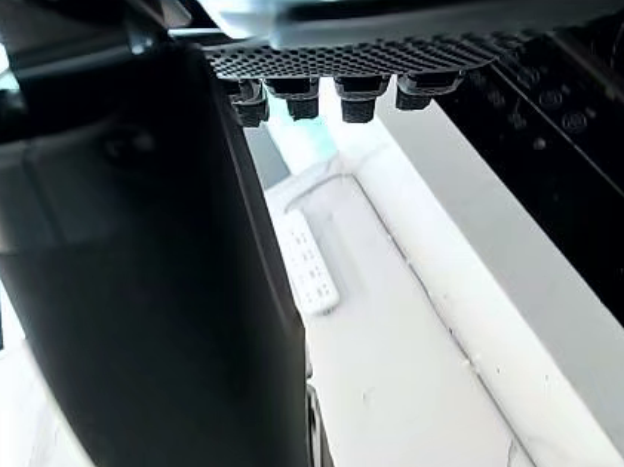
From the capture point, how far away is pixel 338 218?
0.870 m

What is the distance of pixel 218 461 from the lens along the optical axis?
6.2 centimetres

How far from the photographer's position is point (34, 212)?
4.6cm

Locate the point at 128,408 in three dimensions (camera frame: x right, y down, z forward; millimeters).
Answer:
(-22, 21, 56)

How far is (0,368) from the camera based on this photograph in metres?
0.949

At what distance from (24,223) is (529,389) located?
1.172 ft

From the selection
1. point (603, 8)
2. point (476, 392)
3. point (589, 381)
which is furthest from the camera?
point (476, 392)

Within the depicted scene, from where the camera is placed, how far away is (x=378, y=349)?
0.752 meters

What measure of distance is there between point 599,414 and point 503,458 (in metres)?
0.509

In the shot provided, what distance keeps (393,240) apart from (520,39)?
756mm

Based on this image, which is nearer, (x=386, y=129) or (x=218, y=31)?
(x=218, y=31)

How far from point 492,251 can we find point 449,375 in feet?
1.681

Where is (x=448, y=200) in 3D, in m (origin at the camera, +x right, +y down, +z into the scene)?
(0.082, -0.020, 0.269)

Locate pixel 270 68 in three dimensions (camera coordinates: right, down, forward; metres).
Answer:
(-0.008, -0.032, 0.085)

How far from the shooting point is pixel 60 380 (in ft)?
0.179

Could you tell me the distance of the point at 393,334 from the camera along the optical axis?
29.69 inches

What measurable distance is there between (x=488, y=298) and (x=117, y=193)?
281 mm

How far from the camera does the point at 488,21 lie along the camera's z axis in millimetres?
54

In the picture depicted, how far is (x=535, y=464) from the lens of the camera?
0.618m

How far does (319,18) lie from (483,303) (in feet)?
0.969

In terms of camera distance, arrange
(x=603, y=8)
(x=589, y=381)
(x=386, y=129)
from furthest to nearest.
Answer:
1. (x=386, y=129)
2. (x=589, y=381)
3. (x=603, y=8)

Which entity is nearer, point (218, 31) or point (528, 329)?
point (218, 31)

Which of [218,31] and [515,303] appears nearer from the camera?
[218,31]
